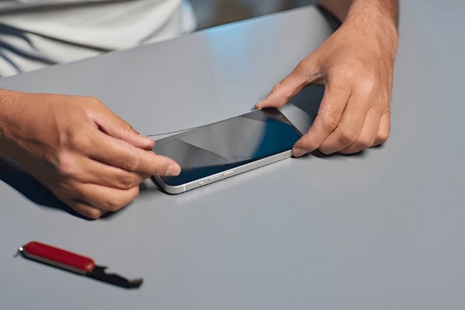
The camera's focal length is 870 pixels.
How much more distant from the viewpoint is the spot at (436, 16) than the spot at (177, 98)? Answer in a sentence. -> The front-to-back separation from the spot at (177, 98) back to the spot at (436, 16) is 161 millimetres.
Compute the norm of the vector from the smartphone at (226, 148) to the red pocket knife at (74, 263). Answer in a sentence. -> Taking depth into account, the smartphone at (226, 148) and the red pocket knife at (74, 263) are 188 millimetres apart.
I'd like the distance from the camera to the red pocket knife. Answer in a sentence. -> The red pocket knife lies at roughly 728 millimetres from the camera.
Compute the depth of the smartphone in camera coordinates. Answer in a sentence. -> Measured from the camera, the smartphone is 827 millimetres away.
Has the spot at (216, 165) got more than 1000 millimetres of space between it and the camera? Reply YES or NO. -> NO
